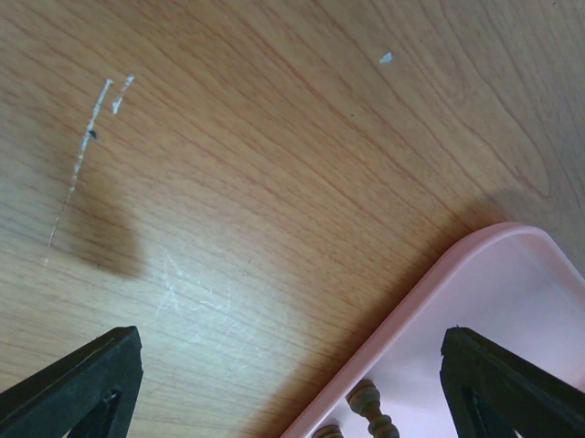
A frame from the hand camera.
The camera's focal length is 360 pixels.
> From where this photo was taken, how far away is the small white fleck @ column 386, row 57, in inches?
Around 4.1 in
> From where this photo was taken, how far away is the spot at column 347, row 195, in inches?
Around 4.8 in
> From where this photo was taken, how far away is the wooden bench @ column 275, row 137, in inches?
Around 4.1 in
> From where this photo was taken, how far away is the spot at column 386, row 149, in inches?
Around 4.7 in
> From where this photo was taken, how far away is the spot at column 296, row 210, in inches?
Around 4.7 in
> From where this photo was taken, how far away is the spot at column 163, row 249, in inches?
Around 4.3 in
